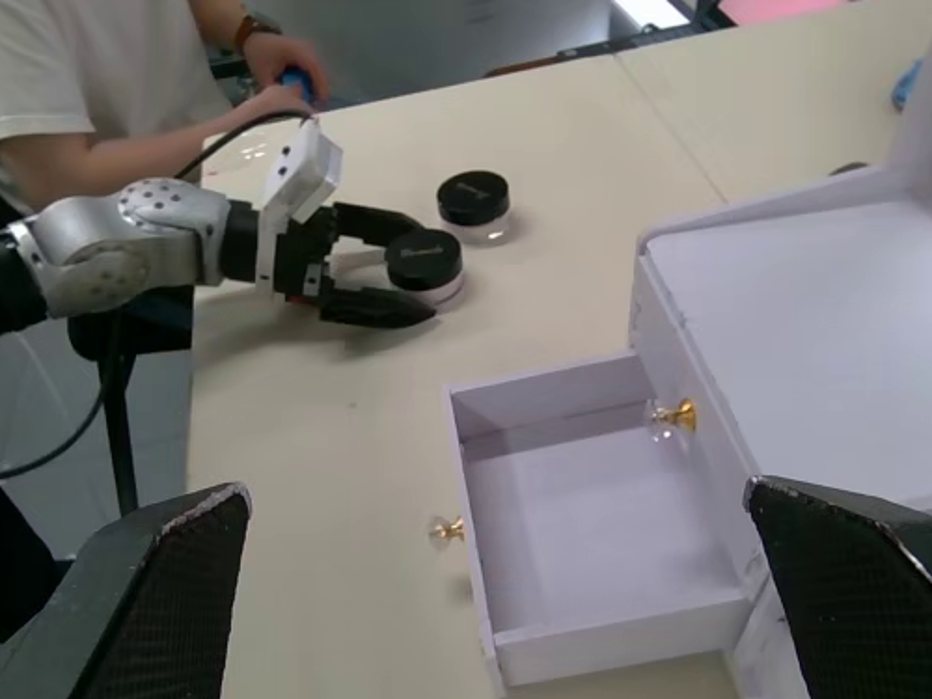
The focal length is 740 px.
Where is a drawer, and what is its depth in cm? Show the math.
Location: (603, 569)
Endpoints: (569, 366), (623, 664)
Span in the image = √((623 − 569)² + (664 − 366)²) = 303 px
True span ≈ 14.7 cm
Depth = focal length × true span ÷ span in the image = 740 × 14.7 ÷ 303 = 35.9 cm
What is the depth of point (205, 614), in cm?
8.4
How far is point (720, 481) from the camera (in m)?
0.289
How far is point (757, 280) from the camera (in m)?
0.309
